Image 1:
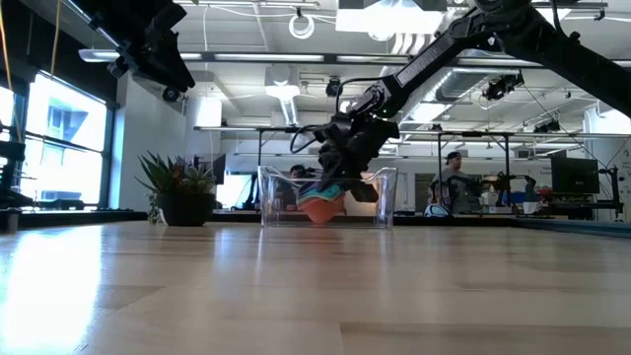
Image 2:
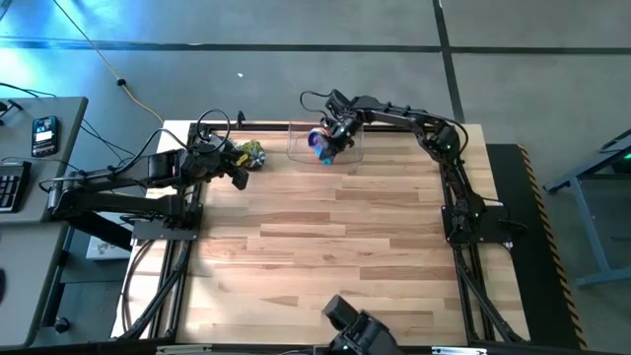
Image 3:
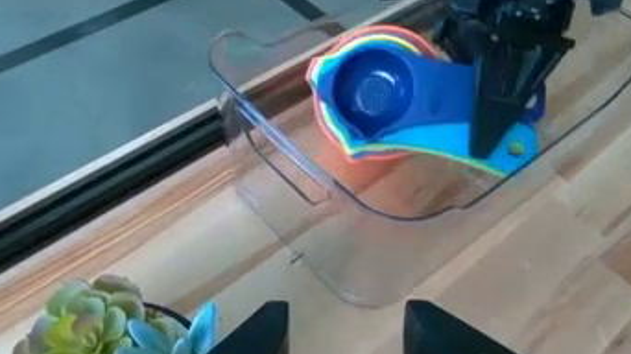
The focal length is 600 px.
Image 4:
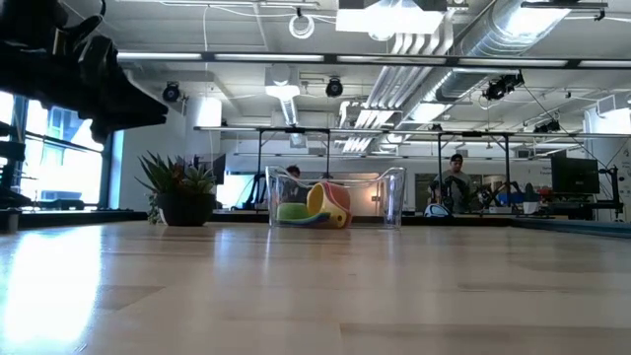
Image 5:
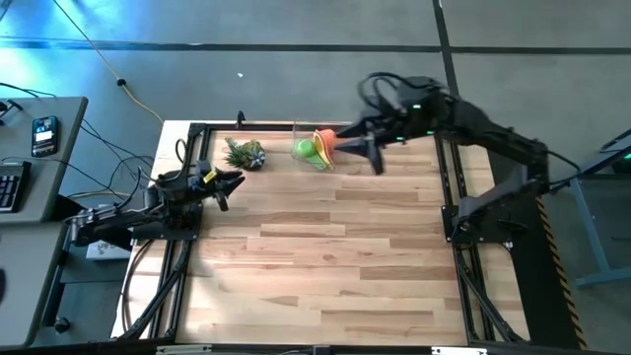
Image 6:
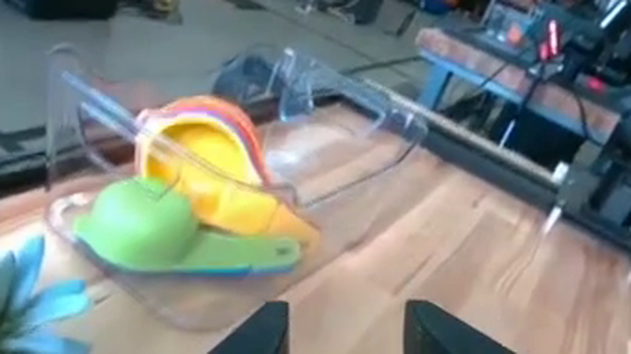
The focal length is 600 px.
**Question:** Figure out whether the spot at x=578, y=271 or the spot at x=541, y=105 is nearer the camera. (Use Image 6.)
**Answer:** the spot at x=578, y=271

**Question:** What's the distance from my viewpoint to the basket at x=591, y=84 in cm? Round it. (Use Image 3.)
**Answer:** 53 cm

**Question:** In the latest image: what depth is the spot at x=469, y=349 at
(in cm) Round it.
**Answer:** 8 cm

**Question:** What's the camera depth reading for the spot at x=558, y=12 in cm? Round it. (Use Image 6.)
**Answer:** 195 cm

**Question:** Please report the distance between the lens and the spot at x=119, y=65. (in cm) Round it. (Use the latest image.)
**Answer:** 314 cm

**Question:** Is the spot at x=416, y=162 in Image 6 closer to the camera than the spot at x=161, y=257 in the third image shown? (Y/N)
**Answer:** N

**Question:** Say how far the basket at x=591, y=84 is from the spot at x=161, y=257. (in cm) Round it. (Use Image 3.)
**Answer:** 39 cm

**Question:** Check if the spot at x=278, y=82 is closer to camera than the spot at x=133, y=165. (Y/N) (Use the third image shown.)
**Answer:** N

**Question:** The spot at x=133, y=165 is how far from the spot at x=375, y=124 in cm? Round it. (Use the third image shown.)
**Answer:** 16 cm

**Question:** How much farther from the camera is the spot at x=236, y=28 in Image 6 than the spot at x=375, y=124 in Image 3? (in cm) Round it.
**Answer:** 416 cm

